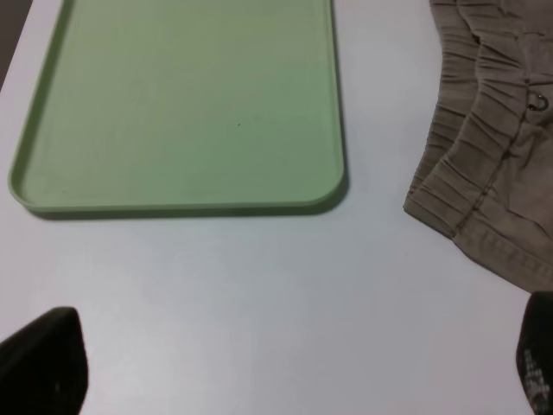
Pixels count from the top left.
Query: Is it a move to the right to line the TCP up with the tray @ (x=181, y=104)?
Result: No.
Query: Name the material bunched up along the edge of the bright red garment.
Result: The garment is brown, not red.
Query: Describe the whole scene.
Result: A shallow, empty green tray with rounded corners sits on a smooth white surface at the upper left. A brown garment with a gathered waistband lies at the right edge. Dark, rounded gripper tips show at the lower left and right edges.
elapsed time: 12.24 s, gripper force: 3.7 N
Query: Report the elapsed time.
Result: The elapsed time is 12.24 s.
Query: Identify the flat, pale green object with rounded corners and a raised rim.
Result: A shallow tray.
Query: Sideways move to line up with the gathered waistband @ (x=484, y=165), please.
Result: Compared with the fingertips, the gathered waistband @ (x=484, y=165) sits off to the side by 0.153 m right.
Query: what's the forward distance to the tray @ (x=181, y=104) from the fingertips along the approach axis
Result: Looking down the gripper's axis, the fingertips are behind the tray @ (x=181, y=104) by 0.361 m.
